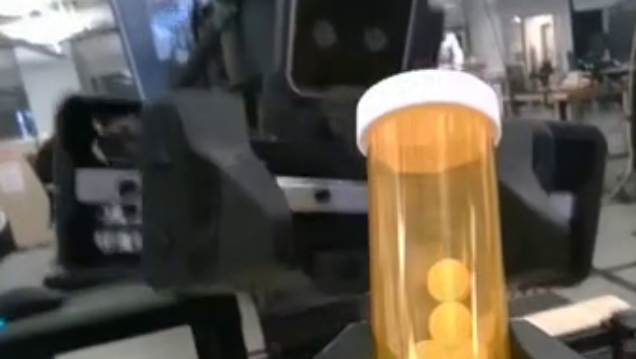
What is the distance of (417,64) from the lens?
0.751ft

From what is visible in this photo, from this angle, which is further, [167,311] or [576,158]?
[167,311]

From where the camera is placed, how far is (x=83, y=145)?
0.20 metres

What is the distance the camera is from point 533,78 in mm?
4930

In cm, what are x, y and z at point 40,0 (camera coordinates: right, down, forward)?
(-196.6, -125.5, 468.8)

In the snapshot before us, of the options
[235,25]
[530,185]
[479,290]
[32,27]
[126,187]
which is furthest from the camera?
[32,27]

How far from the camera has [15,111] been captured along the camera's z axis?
4696mm

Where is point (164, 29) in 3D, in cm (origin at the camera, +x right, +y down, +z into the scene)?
(-27.0, -26.4, 114.8)

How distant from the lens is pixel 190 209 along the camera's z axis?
0.560 feet

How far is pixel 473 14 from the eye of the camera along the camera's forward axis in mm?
4939

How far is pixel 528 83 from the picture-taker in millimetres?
4947

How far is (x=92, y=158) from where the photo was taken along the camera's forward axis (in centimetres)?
20.1

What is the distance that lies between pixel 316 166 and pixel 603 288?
3.03m

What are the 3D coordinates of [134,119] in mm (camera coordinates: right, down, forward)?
(-60, -19, 212)

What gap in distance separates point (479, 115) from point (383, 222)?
2.6 centimetres

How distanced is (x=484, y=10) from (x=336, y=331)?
485.6 centimetres

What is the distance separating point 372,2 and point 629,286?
10.029 ft

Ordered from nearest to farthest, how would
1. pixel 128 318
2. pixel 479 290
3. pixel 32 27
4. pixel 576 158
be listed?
pixel 479 290 < pixel 576 158 < pixel 128 318 < pixel 32 27

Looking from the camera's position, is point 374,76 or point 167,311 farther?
point 167,311

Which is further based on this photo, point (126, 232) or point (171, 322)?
point (171, 322)

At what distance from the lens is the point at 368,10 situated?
22.1 centimetres

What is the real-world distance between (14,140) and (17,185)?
399mm
